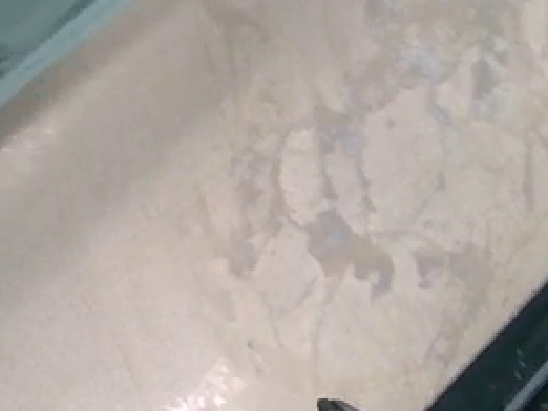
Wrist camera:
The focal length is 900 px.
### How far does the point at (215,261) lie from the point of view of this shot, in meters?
0.375 meters

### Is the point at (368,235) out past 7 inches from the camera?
yes

